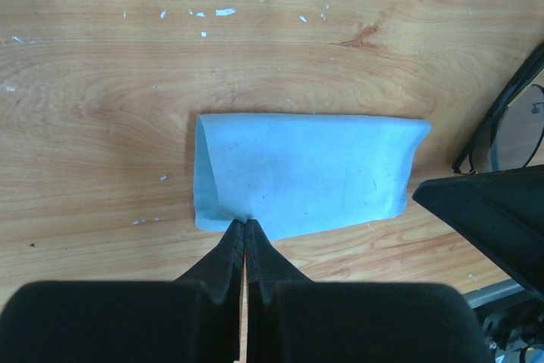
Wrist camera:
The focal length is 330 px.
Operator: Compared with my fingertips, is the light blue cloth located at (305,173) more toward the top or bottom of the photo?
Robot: top
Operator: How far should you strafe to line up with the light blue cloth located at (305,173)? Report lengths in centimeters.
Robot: right 3.0 cm
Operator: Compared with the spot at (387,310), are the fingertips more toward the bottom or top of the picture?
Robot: top
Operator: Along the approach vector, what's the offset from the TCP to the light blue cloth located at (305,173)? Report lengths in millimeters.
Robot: 35 mm
